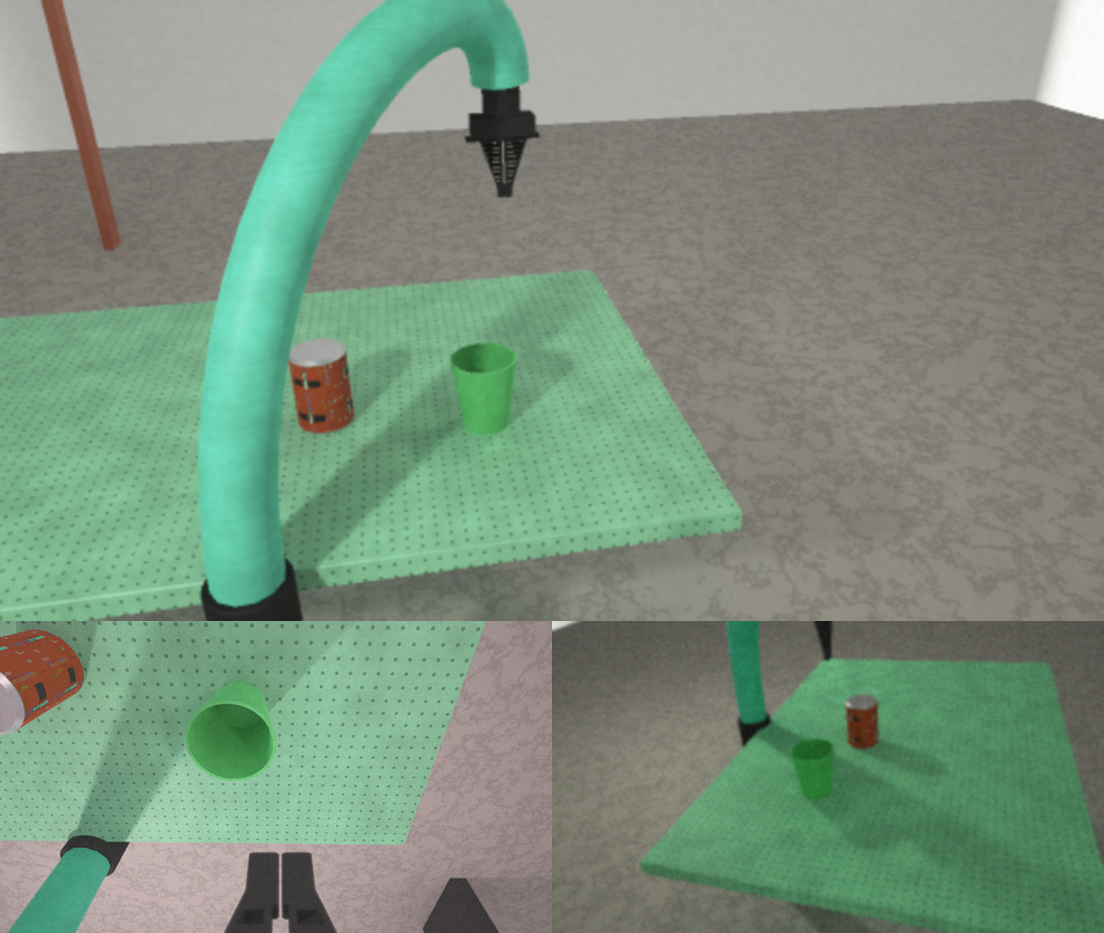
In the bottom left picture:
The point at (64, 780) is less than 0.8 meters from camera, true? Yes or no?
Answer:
Yes.
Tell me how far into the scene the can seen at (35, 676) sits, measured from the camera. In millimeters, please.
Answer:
~278 millimeters.
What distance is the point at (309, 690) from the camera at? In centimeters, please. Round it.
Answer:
~36 centimeters.
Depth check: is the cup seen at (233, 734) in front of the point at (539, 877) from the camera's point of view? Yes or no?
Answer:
Yes.
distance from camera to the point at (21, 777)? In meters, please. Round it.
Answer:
~0.44 meters.
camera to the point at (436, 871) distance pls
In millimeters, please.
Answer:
~1485 millimeters.
